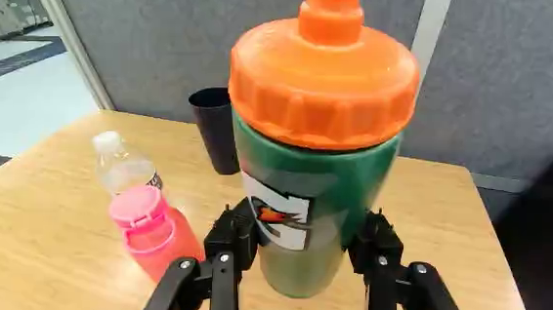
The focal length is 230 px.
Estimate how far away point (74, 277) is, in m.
0.34
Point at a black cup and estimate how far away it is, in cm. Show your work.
Pixel: (214, 137)
Endpoints: (206, 88), (227, 174)
Span in the image = √((227 − 206)² + (174 − 88)²) = 89 px
True span ≈ 18.0 cm
Distance from the camera = focal length × true span ÷ span in the image = 230 × 18.0 ÷ 89 = 46.5 cm
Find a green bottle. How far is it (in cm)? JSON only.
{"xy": [323, 86], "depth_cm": 6.2}
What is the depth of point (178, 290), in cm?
10.7
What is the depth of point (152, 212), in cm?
23.5
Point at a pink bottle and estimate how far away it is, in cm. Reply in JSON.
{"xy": [158, 234], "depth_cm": 24.4}
